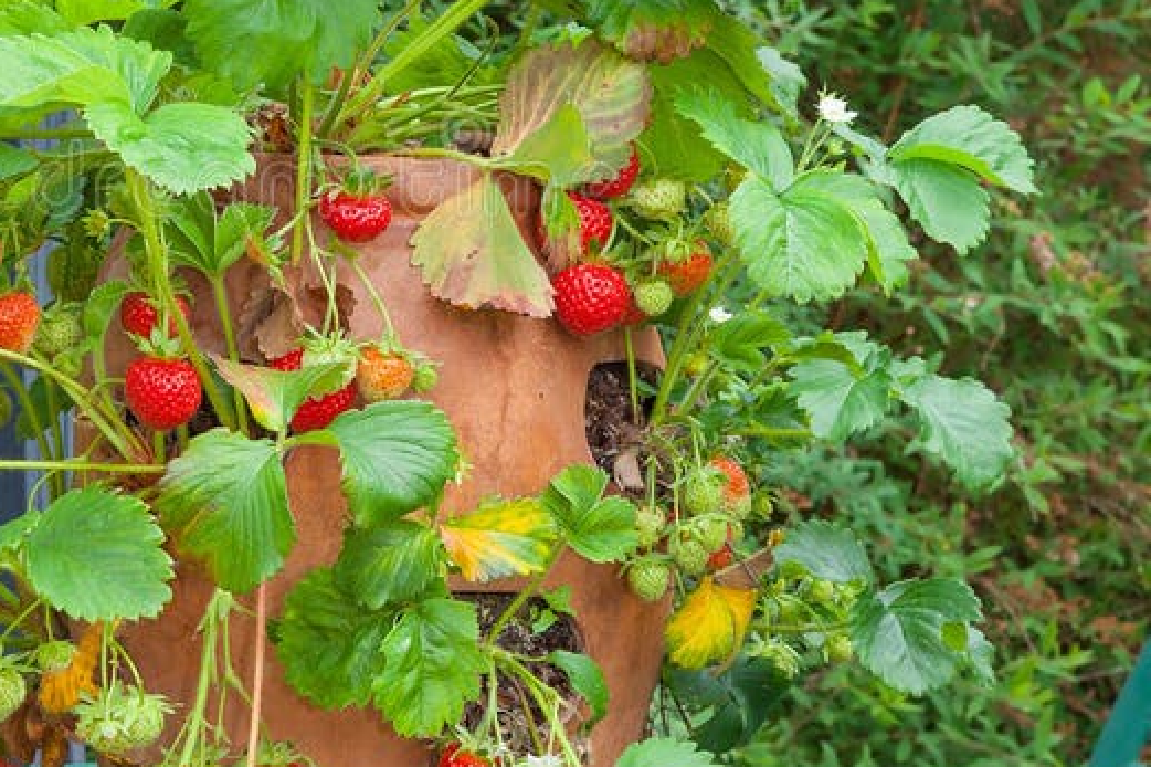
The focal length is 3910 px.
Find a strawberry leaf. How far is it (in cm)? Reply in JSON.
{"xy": [228, 507], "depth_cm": 146.7}
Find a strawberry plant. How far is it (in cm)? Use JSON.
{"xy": [334, 319], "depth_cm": 153.5}
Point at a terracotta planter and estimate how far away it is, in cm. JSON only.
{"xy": [358, 748], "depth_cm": 154.9}
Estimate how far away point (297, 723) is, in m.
1.545
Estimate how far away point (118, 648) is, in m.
1.542
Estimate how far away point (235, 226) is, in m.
1.533
